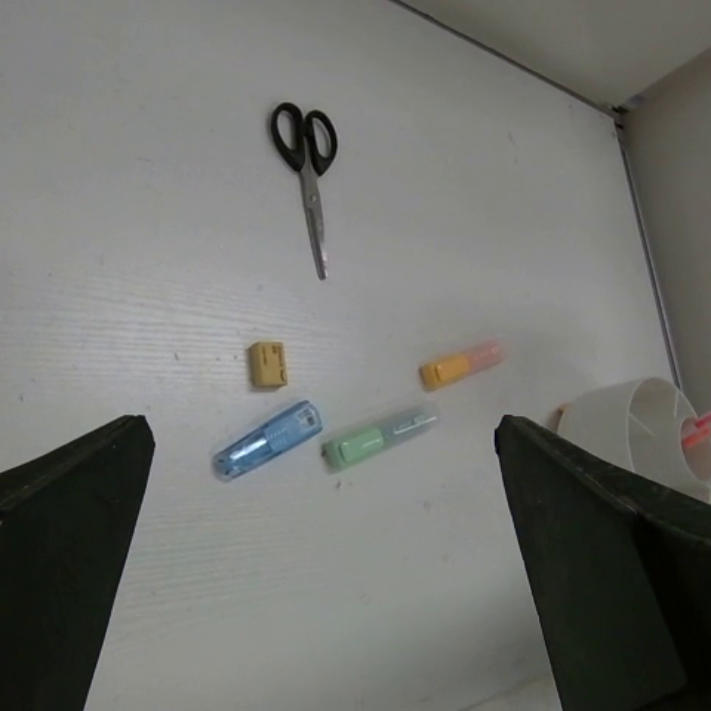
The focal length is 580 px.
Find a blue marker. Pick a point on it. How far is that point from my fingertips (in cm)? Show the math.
Where the fingertips would meet: at (323, 427), depth ≈ 14.9 cm
Blue marker: at (298, 422), depth ≈ 41.9 cm
Ahead = object depth - fingertip depth = 41.9 - 14.9 = 27.0 cm
Right of the fingertips ≈ -2.9 cm
Down from the fingertips ≈ 2.6 cm
Total distance = √(ahead² + right² + down²) = √(27.0² + (-2.9)² + 2.6²) = 27.3 cm
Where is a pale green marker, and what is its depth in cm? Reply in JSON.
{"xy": [374, 437], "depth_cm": 45.1}
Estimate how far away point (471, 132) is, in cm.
65.1
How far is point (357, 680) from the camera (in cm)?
41.0
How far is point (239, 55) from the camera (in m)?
0.488
